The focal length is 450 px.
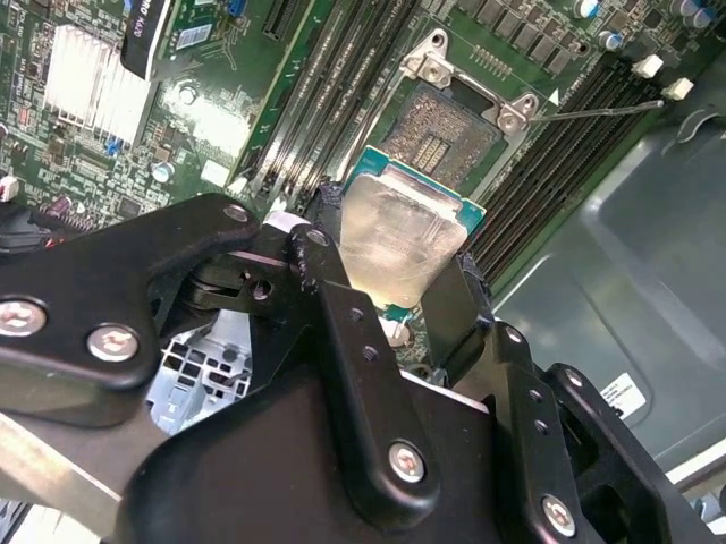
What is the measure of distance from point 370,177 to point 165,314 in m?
0.072

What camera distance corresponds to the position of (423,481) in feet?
0.199

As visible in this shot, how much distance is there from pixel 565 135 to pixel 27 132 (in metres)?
0.279

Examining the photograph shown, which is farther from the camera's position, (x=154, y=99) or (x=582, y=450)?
(x=154, y=99)

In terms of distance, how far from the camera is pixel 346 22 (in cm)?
20.3

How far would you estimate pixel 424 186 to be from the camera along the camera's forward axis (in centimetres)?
13.9

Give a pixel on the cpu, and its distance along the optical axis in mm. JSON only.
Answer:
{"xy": [403, 234], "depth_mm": 145}

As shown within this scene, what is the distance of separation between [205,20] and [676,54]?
0.213 metres

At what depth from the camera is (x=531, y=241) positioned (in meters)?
0.262

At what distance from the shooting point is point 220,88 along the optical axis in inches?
8.69

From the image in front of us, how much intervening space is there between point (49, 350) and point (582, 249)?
24.4cm

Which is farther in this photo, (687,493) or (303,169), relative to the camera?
(303,169)

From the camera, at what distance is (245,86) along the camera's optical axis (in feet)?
0.723

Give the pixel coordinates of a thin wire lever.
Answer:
(601, 112)

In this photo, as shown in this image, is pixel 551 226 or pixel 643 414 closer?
pixel 643 414

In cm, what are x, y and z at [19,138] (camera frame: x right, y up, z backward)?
(-18.0, 6.9, -23.5)

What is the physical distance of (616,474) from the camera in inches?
3.58

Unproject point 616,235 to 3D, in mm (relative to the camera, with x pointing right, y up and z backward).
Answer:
(129, 18, -225)

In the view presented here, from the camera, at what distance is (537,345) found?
0.240 meters
